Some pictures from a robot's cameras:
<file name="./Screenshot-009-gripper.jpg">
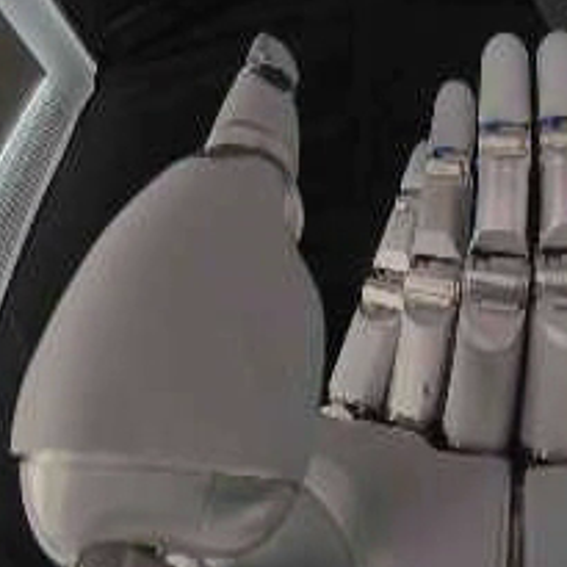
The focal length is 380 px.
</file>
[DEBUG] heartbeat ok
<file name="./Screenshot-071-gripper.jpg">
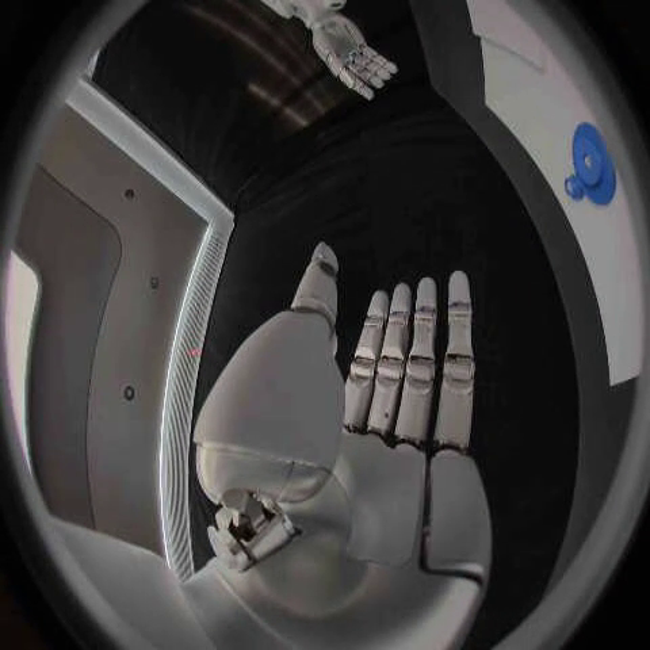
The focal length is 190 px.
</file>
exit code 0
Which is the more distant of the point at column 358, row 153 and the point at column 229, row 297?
the point at column 229, row 297
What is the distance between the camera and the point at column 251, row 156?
approx. 1.08 m
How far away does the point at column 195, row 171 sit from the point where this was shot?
approx. 1.09 m
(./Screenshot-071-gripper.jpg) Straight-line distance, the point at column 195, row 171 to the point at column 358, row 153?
approx. 1.34 m
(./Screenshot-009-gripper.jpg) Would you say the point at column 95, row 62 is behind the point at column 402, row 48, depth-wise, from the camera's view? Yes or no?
yes
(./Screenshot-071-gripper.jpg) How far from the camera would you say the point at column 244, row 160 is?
approx. 1.11 m
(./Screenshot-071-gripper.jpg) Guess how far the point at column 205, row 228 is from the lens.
approx. 1.28 m
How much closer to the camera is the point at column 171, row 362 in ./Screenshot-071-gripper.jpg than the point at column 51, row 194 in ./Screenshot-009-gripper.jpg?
0.34 m
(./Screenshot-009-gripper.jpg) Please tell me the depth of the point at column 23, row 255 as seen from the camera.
approx. 1.35 m
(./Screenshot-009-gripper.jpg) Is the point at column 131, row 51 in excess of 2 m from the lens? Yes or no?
no
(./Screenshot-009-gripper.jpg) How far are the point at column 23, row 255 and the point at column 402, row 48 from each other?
approx. 1.55 m
